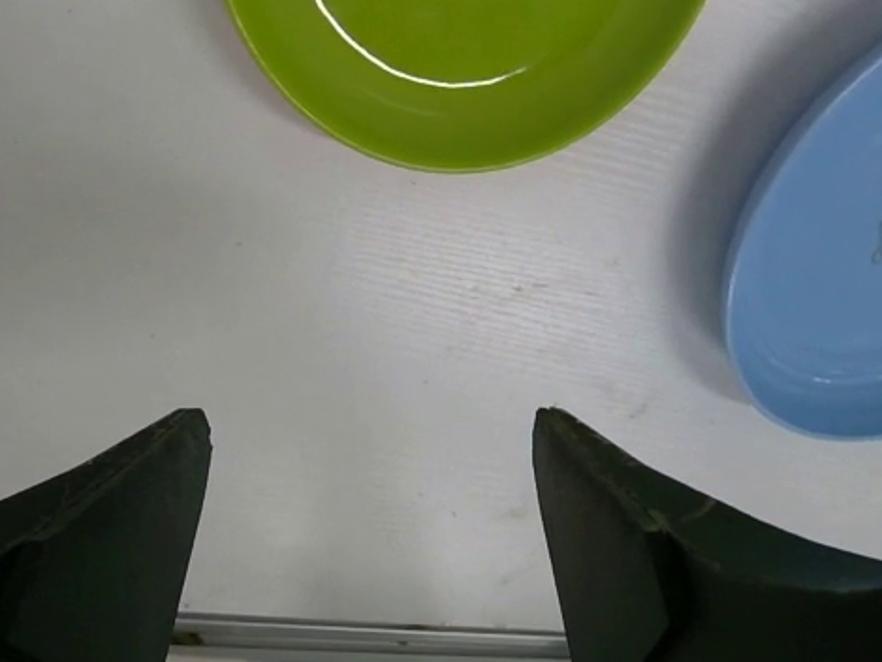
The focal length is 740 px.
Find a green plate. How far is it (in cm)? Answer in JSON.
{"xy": [454, 23], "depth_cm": 22.7}
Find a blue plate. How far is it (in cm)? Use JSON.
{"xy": [860, 262], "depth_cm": 30.9}
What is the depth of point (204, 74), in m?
0.231
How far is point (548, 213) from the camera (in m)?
0.277
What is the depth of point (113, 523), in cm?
9.9
